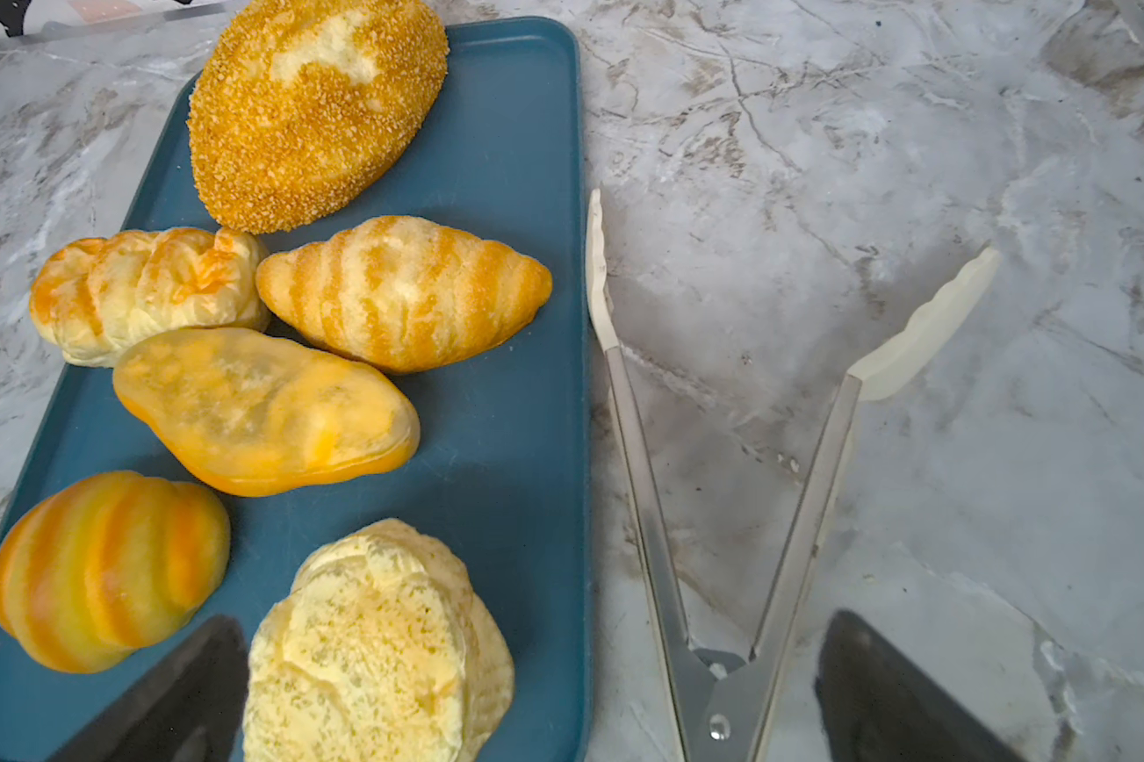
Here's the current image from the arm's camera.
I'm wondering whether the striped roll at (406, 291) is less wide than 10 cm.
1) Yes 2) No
1)

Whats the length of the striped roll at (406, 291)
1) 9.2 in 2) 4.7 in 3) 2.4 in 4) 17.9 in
2)

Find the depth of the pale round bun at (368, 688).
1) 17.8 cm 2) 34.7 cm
1)

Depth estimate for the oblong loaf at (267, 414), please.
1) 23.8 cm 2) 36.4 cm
1)

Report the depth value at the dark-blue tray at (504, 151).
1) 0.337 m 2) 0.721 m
1)

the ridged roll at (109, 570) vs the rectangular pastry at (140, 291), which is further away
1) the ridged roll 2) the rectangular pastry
2)

